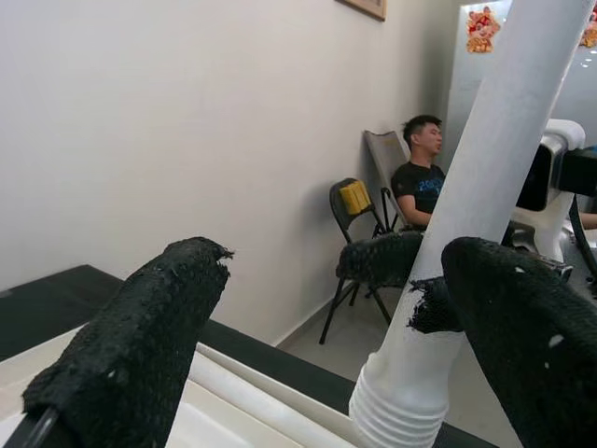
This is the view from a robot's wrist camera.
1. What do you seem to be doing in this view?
Gripping a white tube
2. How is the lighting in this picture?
The room is evenly lit, with soft shadows on the pale wall.
3. Range to the spot at pixel column 550, row 291?
Approx. 0.069 m
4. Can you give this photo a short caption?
Black-fingered gripper with a man seated behind
5. How far does the camera sit from the leg at column 485, row 187?
Approx. 0.170 m
